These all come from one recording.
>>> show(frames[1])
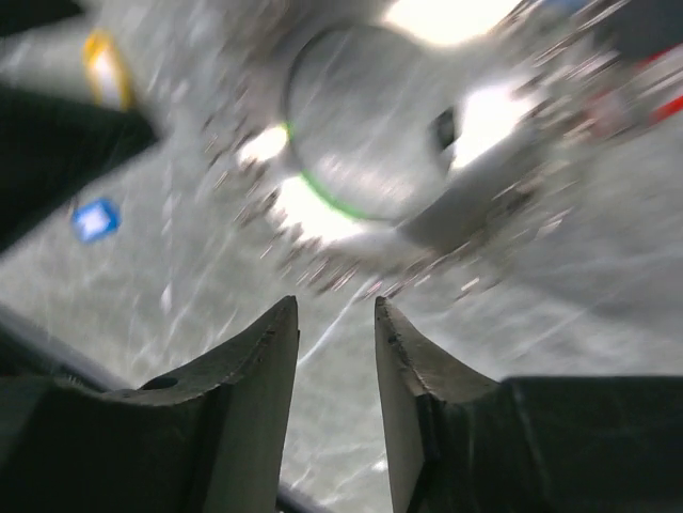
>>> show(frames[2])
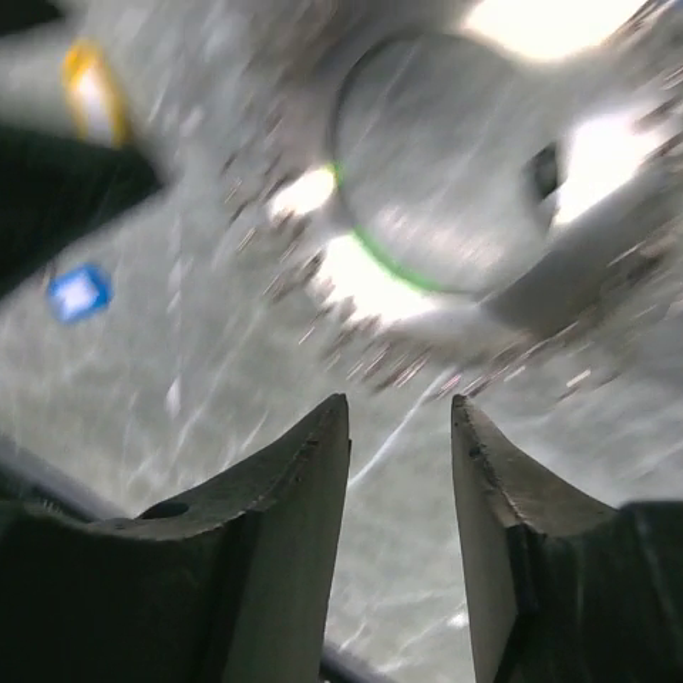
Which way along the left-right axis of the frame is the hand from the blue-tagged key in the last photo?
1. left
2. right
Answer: 2.
